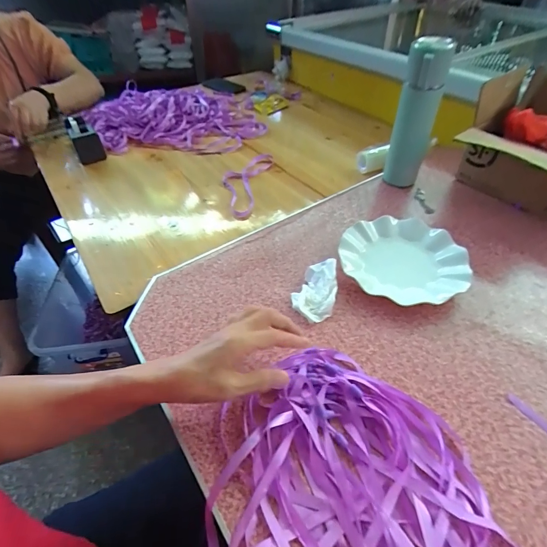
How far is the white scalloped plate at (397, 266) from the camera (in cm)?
51.9
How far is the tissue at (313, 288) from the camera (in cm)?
48.4
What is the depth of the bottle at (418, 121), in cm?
60.6
